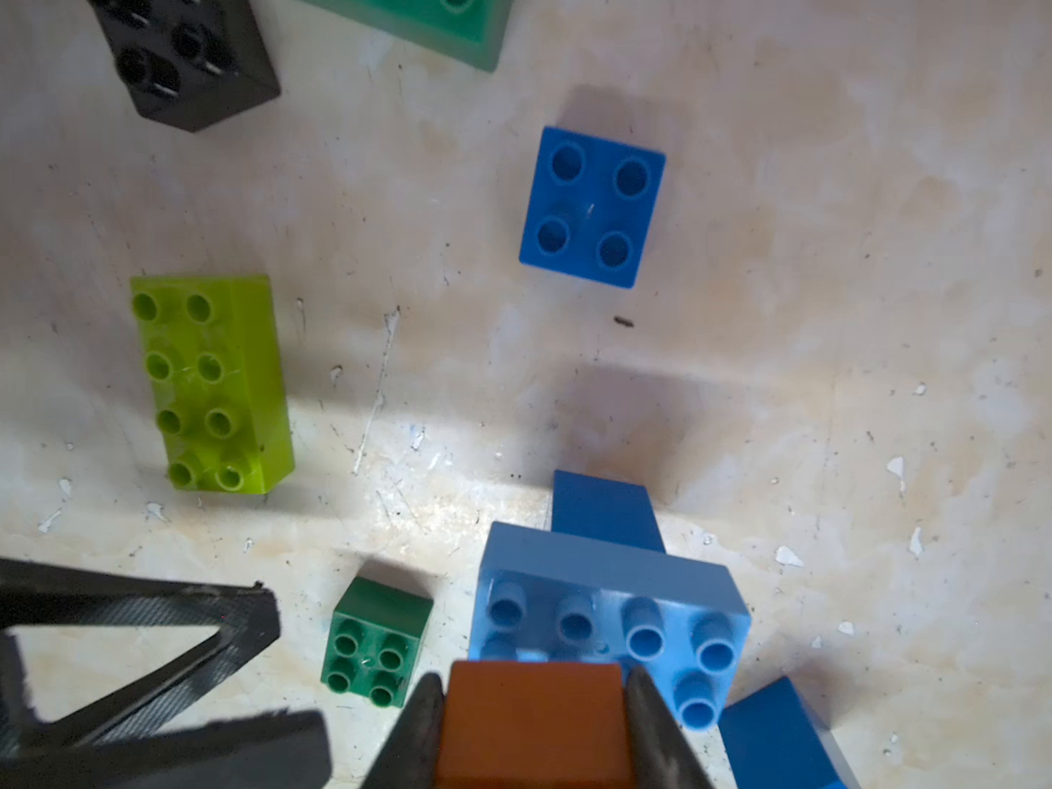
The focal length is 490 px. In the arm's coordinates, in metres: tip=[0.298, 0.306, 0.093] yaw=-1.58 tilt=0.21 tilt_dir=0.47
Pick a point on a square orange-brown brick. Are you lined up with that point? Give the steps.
Square orange-brown brick: pixel (537, 747)
Going straight down, the gripper lands at: (532, 698)
Gap right in the picture: about 0.002 m
Gap up in the picture: about 0.006 m (measured in the arm's xy plane; from this camera angle, the point appears below the landing spot)
Picture right, in the arm's axes = (cos(yaw), sin(yaw)) = (cos(-1.58), sin(-1.58)) = (-0.009, -1.000)
Picture up, in the arm's axes = (-sin(yaw), cos(yaw)) = (1.000, -0.009)
Move = gap right * picture right + gap up * picture up = 0.002 * (-0.009, -1.000) + 0.006 * (1.000, -0.009) = (0.006, -0.002) m
Target = tip + move = (0.298, 0.306) + (0.006, -0.002) = (0.304, 0.304) m
Length of the move = sqrt(0.006^2 + (-0.002)^2) = 0.006 m
Lined up (within 0.02 m)? 0.006 < 0.02, so yes
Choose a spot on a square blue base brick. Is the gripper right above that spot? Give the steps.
Square blue base brick: pixel (595, 189)
Going straight down, the gripper lands at: (532, 698)
Gap right in the picture: about 0.009 m
Gap up in the picture: about 0.093 m
Picture right, in the arm's axes = (cos(yaw), sin(yaw)) = (cos(-1.58), sin(-1.58)) = (-0.009, -1.000)
Picture up, in the arm's axes = (-sin(yaw), cos(yaw)) = (1.000, -0.009)
Move = gap right * picture right + gap up * picture up = 0.009 * (-0.009, -1.000) + 0.093 * (1.000, -0.009) = (0.093, -0.010) m
Target = tip + move = (0.298, 0.306) + (0.093, -0.010) = (0.391, 0.296) m
Length of the move = sqrt(0.093^2 + (-0.010)^2) = 0.094 m
Lined up (within 0.02 m)? 0.094 >= 0.02, so no
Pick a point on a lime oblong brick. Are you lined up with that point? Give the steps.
Lime oblong brick: pixel (207, 331)
Going straight down, the gripper lands at: (532, 698)
Gap right in the picture: about -0.103 m
Gap up in the picture: about 0.058 m
Picture right, in the arm's axes = (cos(yaw), sin(yaw)) = (cos(-1.58), sin(-1.58)) = (-0.009, -1.000)
Picture up, in the arm's axes = (-sin(yaw), cos(yaw)) = (1.000, -0.009)
Move = gap right * picture right + gap up * picture up = -0.103 * (-0.009, -1.000) + 0.058 * (1.000, -0.009) = (0.059, 0.102) m
Target = tip + move = (0.298, 0.306) + (0.059, 0.102) = (0.357, 0.408) m
Length of the move = sqrt(0.059^2 + 0.102^2) = 0.118 m
Lined up (within 0.02 m)? 0.118 >= 0.02, so no
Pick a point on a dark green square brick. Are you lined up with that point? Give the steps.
Dark green square brick: pixel (382, 616)
Going straight down, the gripper lands at: (532, 698)
Gap right in the picture: about -0.061 m
Gap up in the picture: about -0.036 m (measured in the arm's xy plane; from this camera angle, the point appears above the landing spot)
Picture right, in the arm's axes = (cos(yaw), sin(yaw)) = (cos(-1.58), sin(-1.58)) = (-0.009, -1.000)
Picture up, in the arm's axes = (-sin(yaw), cos(yaw)) = (1.000, -0.009)
Move = gap right * picture right + gap up * picture up = -0.061 * (-0.009, -1.000) + (-0.036) * (1.000, -0.009) = (-0.035, 0.061) m
Target = tip + move = (0.298, 0.306) + (-0.035, 0.061) = (0.263, 0.367) m
Length of the move = sqrt((-0.035)^2 + 0.061^2) = 0.070 m
Lined up (within 0.02 m)? 0.070 >= 0.02, so no
